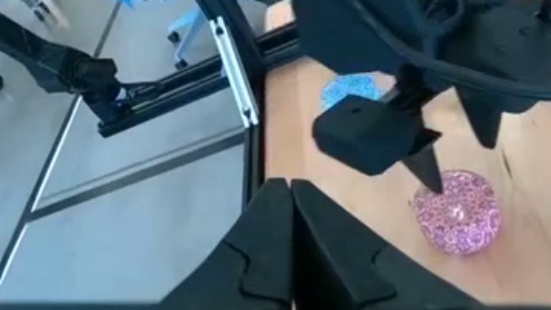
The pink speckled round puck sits 379 millimeters from the camera.
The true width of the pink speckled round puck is 60 millimeters.
